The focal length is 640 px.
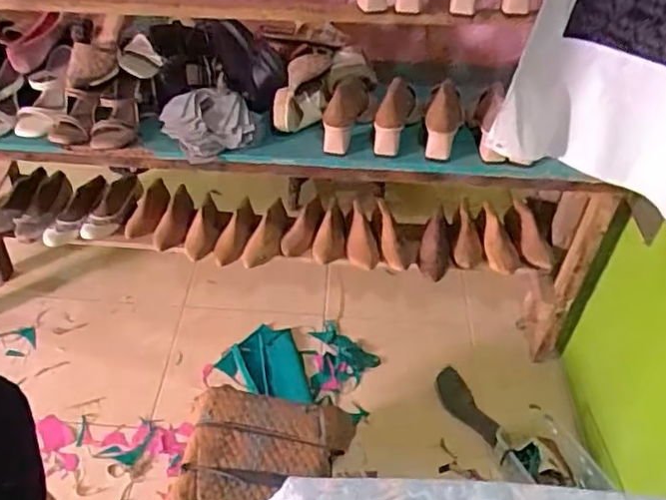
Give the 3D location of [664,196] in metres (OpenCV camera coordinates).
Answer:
(0.620, -0.100, 1.246)

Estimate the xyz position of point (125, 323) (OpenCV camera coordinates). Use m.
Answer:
(-0.598, 0.212, 1.794)

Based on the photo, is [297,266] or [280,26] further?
[297,266]

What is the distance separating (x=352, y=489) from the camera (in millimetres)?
651

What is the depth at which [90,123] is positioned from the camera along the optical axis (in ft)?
4.359

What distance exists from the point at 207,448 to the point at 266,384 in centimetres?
48.0

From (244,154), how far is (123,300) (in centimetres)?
78.4

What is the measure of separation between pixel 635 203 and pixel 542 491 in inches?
33.03

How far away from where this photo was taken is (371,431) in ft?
5.057

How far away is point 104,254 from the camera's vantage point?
1968 mm

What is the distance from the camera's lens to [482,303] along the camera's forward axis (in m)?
1.784

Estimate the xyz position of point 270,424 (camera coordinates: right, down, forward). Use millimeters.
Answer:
(-123, 342, 1231)

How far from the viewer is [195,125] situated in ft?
4.185

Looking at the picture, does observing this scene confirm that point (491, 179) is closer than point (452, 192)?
Yes

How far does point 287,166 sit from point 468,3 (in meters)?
0.463

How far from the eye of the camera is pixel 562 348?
1.681 m

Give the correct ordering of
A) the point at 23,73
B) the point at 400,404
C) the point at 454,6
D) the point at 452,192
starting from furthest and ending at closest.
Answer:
the point at 452,192
the point at 400,404
the point at 23,73
the point at 454,6

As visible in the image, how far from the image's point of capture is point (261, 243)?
1691 mm

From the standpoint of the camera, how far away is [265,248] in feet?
5.423

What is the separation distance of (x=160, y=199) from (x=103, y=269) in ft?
1.092

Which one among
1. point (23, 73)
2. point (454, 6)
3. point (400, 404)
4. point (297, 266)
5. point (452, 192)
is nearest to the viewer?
point (454, 6)

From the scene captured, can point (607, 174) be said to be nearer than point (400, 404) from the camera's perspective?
Yes

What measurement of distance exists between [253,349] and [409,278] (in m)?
0.475
